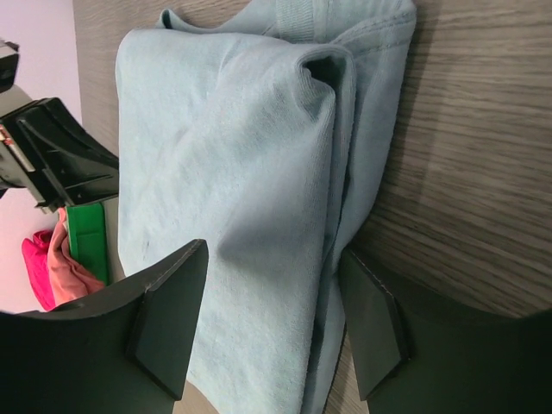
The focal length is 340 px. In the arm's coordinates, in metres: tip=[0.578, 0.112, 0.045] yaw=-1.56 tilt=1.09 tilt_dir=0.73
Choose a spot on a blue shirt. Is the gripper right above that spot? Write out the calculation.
Blue shirt: at (233, 198)
Where the gripper would land: (271, 247)
Error right in the picture ≈ -0.026 m
Error up in the picture ≈ 0.019 m
Picture right, in the arm's axes = (cos(yaw), sin(yaw)) = (cos(-1.56), sin(-1.56)) = (0.011, -1.000)
Picture up, in the arm's axes = (-sin(yaw), cos(yaw)) = (1.000, 0.011)
Move = error right × picture right + error up × picture up = -0.026 × (0.011, -1.000) + 0.019 × (1.000, 0.011) = (0.019, 0.026) m
New position = tip + move = (0.578, 0.112) + (0.019, 0.026) = (0.597, 0.138) m
Distance to move = √(0.019² + 0.026²) = 0.032 m
Lined up (within 0.02 m)? 0.032 ≥ 0.02, so no
